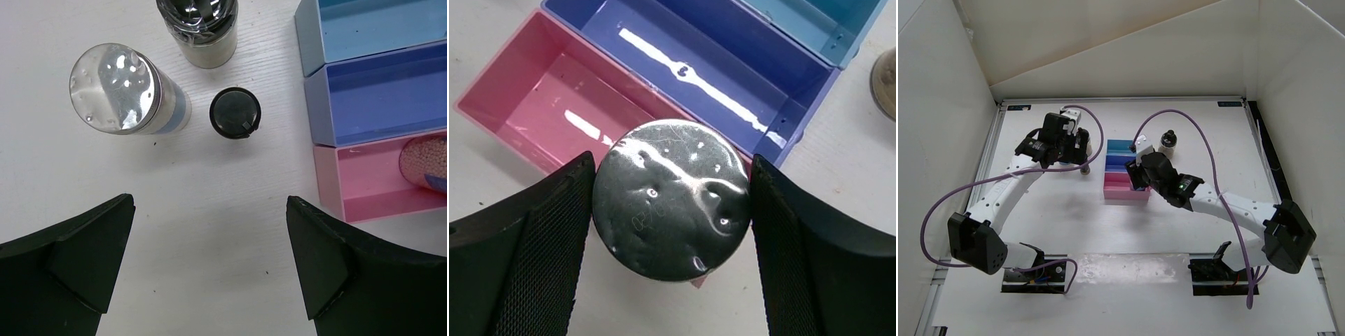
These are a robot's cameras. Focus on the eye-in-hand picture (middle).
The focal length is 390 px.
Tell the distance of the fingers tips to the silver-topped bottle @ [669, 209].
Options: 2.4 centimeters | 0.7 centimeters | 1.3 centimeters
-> 2.4 centimeters
